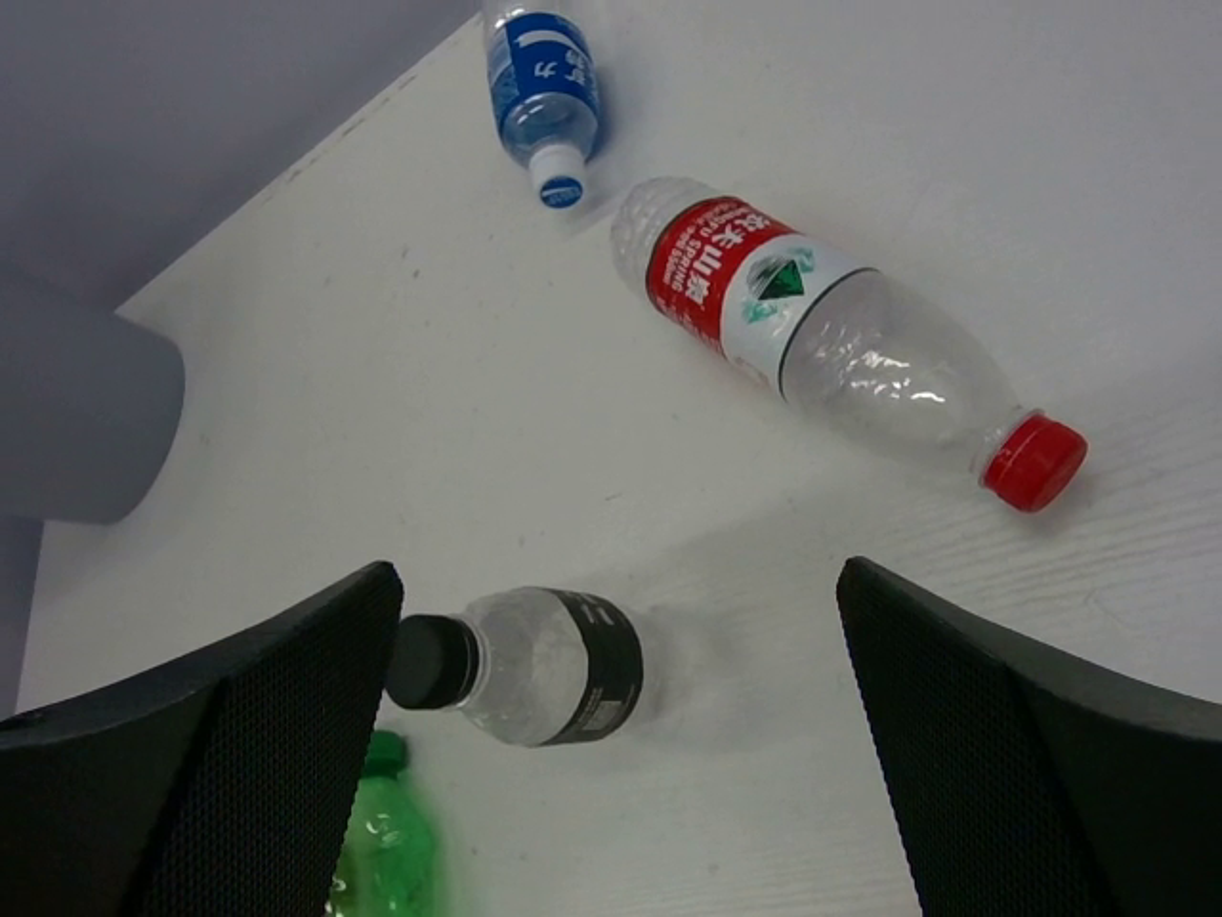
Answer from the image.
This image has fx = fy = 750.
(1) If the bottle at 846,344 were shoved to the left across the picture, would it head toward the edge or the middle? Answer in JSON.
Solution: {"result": "the middle"}
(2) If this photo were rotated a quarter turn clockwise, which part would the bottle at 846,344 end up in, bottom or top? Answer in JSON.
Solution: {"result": "bottom"}
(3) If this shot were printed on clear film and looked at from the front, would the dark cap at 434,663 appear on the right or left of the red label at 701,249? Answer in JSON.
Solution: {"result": "left"}
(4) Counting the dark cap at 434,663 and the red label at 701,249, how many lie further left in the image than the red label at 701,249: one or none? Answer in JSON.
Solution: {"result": "one"}
